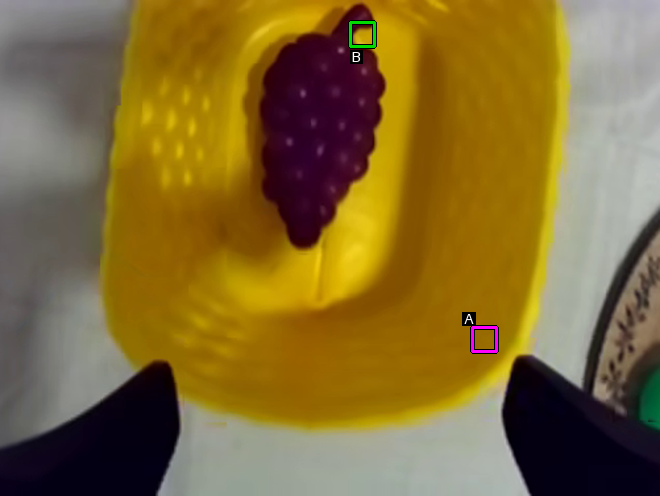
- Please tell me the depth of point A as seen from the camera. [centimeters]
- about 23.2 cm
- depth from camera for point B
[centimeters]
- about 29.4 cm
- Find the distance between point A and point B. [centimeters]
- about 19.2 cm
